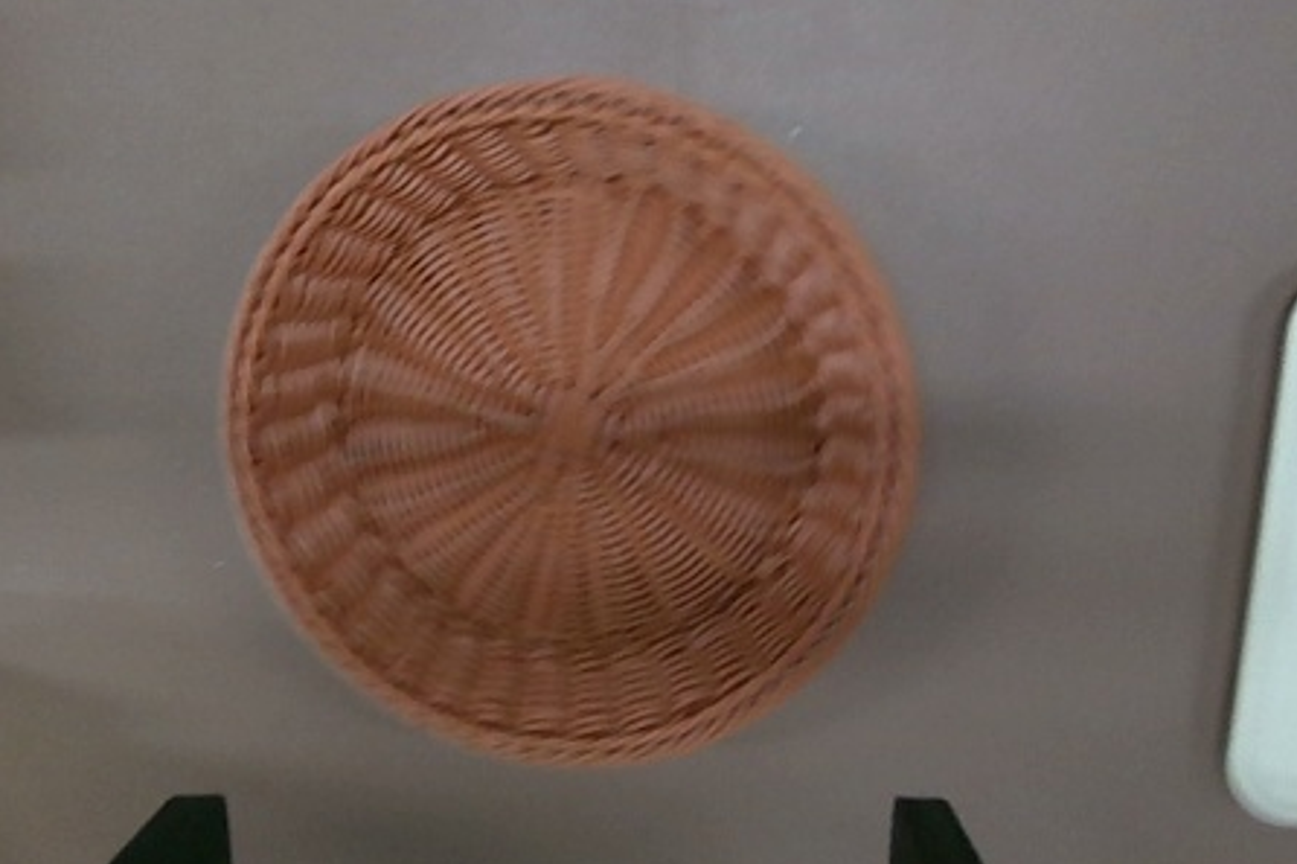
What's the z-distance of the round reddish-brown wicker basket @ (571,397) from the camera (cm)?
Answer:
~50.9 centimetres.
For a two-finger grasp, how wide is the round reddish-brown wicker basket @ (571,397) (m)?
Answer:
~0.287 metres.
